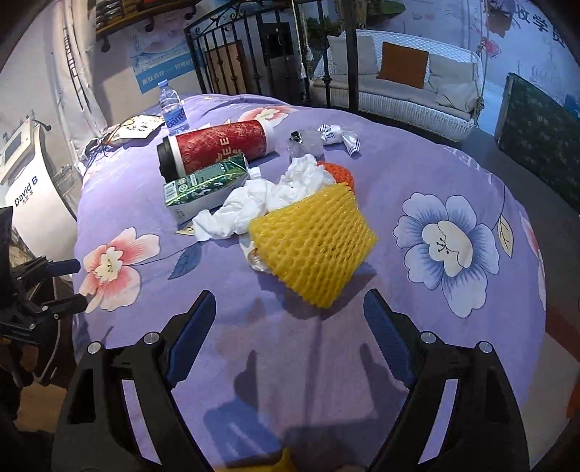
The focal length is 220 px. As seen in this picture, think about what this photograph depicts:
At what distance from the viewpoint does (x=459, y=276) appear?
168 mm

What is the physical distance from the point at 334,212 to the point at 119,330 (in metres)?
0.25

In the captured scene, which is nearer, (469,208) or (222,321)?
(222,321)

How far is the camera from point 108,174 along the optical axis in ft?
1.52

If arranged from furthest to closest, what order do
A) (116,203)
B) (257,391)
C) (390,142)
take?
(116,203), (390,142), (257,391)

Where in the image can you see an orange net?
(339,172)

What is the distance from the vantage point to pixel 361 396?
127 millimetres

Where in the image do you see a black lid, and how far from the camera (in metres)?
[166, 159], 0.260 metres

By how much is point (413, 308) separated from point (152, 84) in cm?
178.1

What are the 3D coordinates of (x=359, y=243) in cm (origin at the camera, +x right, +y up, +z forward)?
(5.2, -0.6, 16.6)

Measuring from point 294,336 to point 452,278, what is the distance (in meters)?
0.16

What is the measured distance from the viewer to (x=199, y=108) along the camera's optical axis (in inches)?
25.01

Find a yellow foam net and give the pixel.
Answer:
[313, 245]

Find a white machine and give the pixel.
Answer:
[32,203]

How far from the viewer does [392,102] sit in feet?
3.25

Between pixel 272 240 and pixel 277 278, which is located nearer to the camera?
pixel 272 240

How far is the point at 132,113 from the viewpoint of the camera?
1068 mm

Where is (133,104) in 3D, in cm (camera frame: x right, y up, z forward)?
(-107.3, 88.6, 103.9)

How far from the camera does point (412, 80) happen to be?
1.12 meters

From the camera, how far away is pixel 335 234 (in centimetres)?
15.8

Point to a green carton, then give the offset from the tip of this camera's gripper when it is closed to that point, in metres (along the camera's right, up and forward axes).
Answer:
[206, 187], offset (-0.106, 0.096, 0.131)

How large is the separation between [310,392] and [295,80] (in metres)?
1.87

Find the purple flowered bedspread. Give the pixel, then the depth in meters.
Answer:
(417, 174), 0.259 meters
